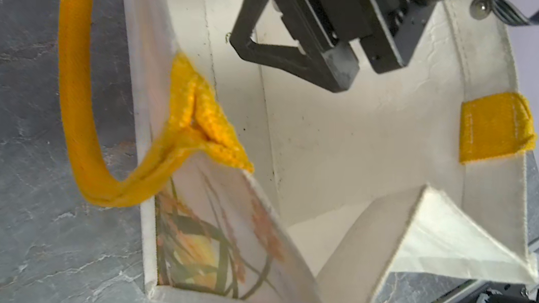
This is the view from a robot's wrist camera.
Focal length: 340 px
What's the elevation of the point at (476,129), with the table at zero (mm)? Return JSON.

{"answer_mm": 204}

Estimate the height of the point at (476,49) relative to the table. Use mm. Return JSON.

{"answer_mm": 206}

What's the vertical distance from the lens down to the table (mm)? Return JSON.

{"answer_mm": 331}

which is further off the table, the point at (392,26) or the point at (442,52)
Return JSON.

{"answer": "point at (392,26)"}

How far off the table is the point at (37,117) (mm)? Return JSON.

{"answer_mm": 0}

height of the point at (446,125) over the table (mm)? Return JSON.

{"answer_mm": 184}

